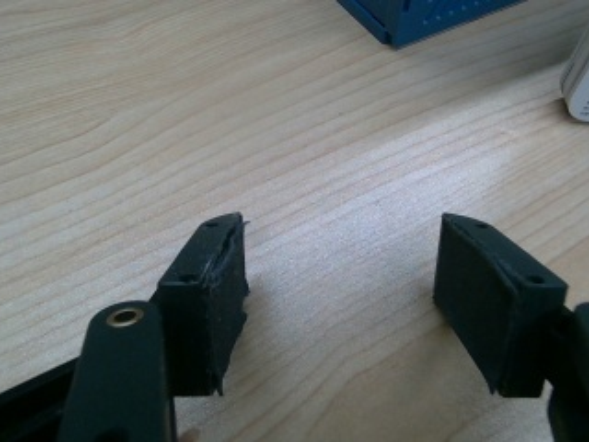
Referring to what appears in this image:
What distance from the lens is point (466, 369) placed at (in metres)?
0.097

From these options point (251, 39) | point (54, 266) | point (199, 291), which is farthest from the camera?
point (251, 39)

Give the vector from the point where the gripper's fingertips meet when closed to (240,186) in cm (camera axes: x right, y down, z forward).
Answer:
(-2.9, -1.8, 1.6)

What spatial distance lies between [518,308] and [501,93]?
110 mm

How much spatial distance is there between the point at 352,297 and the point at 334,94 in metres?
0.079

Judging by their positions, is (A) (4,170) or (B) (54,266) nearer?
(B) (54,266)

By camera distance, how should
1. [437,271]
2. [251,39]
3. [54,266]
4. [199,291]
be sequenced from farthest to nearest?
[251,39] → [54,266] → [437,271] → [199,291]

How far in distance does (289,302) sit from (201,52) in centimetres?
11.5

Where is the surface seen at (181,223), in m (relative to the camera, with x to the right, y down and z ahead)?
(-0.035, 0.001, 0.123)

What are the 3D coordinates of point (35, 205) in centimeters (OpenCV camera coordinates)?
(-8.3, -0.5, 13.0)

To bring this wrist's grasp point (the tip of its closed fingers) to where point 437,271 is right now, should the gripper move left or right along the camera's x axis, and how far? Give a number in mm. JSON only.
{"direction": "right", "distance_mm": 22}

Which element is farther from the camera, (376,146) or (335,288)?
(376,146)

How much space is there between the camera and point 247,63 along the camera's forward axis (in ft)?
0.527

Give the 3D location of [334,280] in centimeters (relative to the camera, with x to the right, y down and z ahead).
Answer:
(1.1, 1.7, 11.1)

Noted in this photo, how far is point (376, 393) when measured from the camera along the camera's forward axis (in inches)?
3.76

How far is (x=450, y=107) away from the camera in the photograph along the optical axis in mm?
143

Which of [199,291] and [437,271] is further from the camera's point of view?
[437,271]

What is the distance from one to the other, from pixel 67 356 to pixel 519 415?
11.3cm

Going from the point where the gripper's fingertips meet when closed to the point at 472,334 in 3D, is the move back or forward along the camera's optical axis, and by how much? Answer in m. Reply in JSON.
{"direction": "back", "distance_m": 0.036}

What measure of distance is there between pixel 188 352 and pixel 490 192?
10.1 centimetres

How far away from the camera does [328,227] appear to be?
0.120m

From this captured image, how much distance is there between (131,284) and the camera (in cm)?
11.4

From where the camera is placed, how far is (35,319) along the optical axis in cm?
11.0

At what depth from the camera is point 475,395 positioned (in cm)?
9.4

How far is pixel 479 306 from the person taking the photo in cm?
7.4

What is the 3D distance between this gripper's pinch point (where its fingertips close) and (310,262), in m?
0.008

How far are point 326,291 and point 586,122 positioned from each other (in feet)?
0.365
